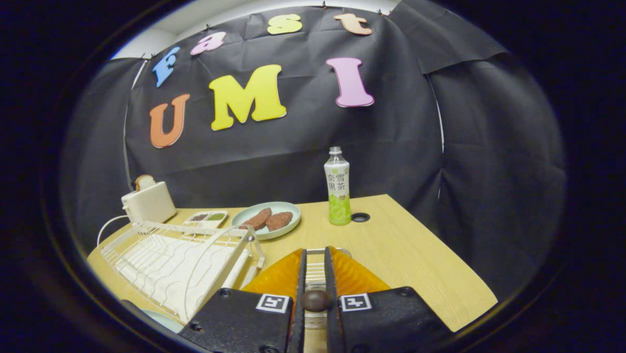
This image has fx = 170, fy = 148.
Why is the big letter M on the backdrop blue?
The big M is actually yellow, not blue.

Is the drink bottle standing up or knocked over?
It's standing upright on the table.

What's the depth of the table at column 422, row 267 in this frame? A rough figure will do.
19 centimetres

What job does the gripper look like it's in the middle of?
It seems to be holding a small dark round-ended object over the table, but the exact task isn't clear from this one frame.

